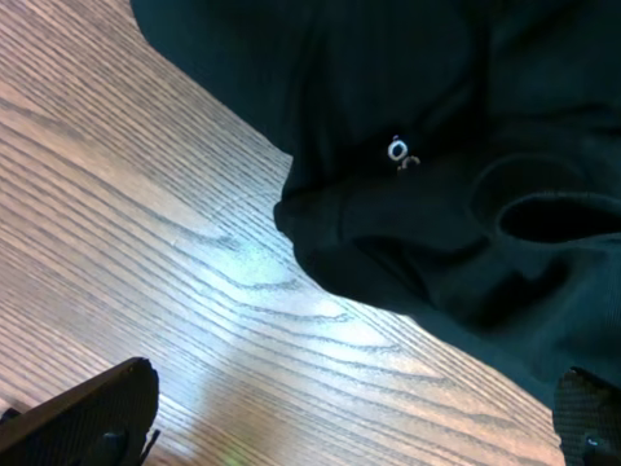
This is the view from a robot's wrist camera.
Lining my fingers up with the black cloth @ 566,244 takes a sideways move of 8 centimeters to the right.
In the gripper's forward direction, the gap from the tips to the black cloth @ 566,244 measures 7 centimeters.
